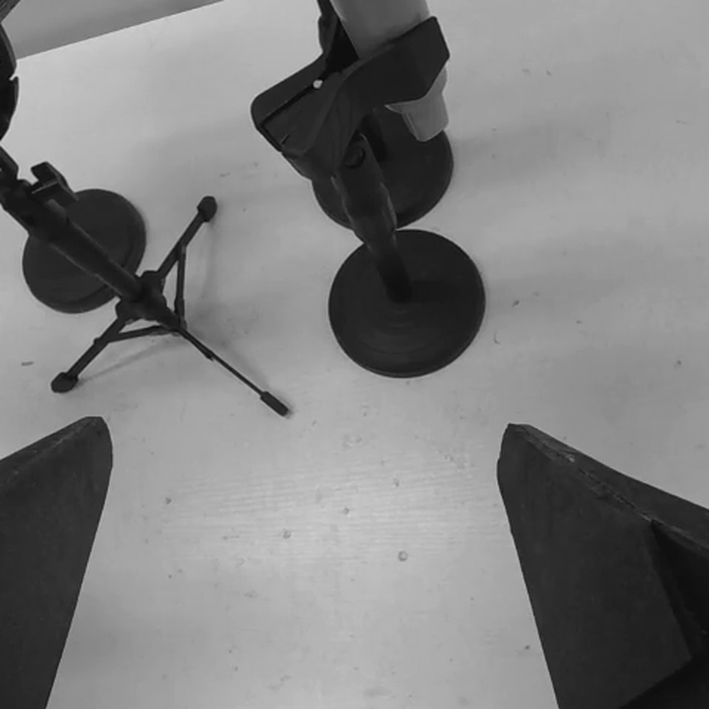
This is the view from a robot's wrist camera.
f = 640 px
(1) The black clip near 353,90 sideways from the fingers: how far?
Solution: Roughly 2 centimeters right.
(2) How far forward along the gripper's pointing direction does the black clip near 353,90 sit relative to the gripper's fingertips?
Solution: The black clip near 353,90: 17 centimeters.
